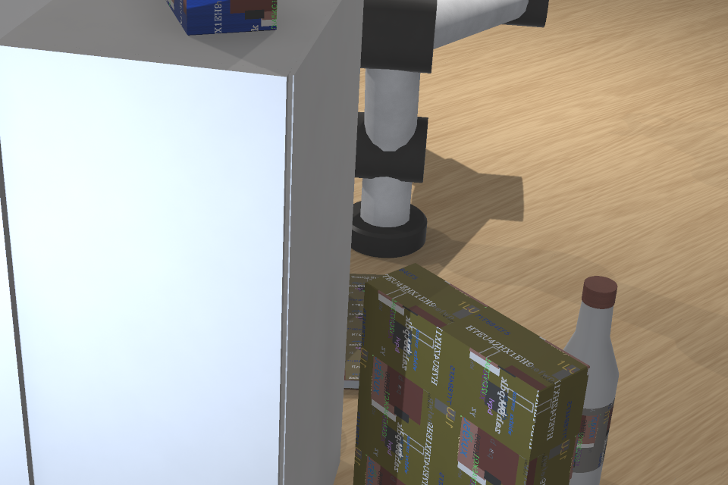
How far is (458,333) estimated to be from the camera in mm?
954

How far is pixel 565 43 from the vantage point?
2392mm

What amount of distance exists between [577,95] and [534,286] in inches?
27.19

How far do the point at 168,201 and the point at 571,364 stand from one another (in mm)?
329

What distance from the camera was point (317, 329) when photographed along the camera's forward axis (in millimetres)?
976

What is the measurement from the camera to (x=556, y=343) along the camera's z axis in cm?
144.2

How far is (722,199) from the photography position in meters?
1.81

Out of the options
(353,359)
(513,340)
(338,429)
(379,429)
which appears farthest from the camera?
(353,359)

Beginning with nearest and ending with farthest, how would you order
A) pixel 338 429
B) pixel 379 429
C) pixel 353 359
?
pixel 379 429, pixel 338 429, pixel 353 359

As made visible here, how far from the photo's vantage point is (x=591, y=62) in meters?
2.30

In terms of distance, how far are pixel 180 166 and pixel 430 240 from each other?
2.895ft

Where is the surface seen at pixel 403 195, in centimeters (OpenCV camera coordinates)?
(5.1, -6.0, 158.9)

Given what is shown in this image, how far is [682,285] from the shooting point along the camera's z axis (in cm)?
157.8

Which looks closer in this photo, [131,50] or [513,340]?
[131,50]

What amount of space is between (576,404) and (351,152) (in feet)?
0.93

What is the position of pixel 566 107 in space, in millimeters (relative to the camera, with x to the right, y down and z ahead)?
(345, -231, 2099)

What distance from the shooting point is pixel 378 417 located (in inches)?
41.59

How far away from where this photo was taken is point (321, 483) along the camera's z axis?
3.662ft

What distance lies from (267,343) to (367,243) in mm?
752

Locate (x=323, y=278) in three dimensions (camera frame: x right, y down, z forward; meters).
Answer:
(-0.032, 0.029, 0.975)

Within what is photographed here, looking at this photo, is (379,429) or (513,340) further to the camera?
(379,429)

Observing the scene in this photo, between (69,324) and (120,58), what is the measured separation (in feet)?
0.69
